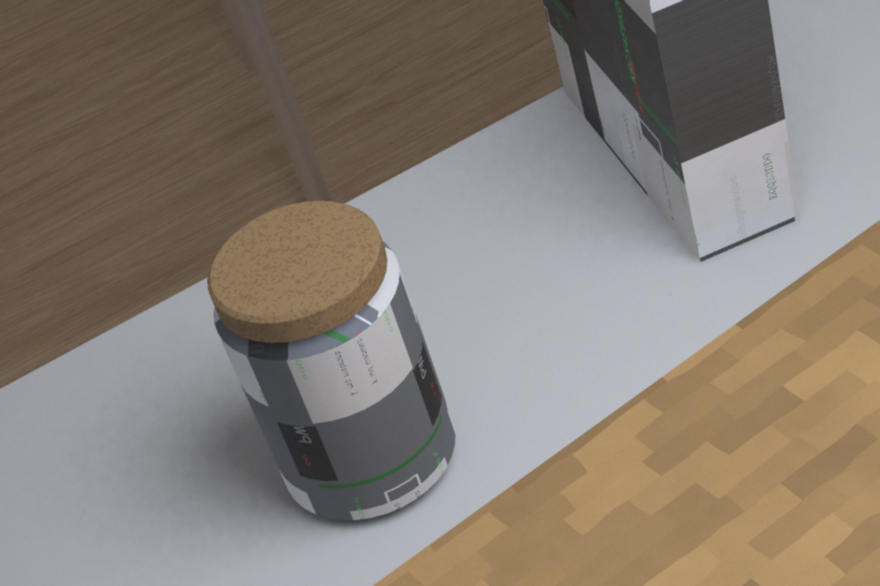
(1) Please report the distance between the lens and the jar at (332, 359).
Solution: 28.7 inches
(2) What's the range from the camera to the spot at pixel (545, 463)?
Solution: 31.4 inches
(3) For the spot at pixel (105, 493) and the spot at pixel (324, 293), whose distance to the camera is larger?
Solution: the spot at pixel (105, 493)
(4) The spot at pixel (20, 233) is how far from the camera?
Solution: 85.3 inches
(5) Which is further off, the spot at pixel (785, 59) or the spot at pixel (322, 515)?
Solution: the spot at pixel (785, 59)
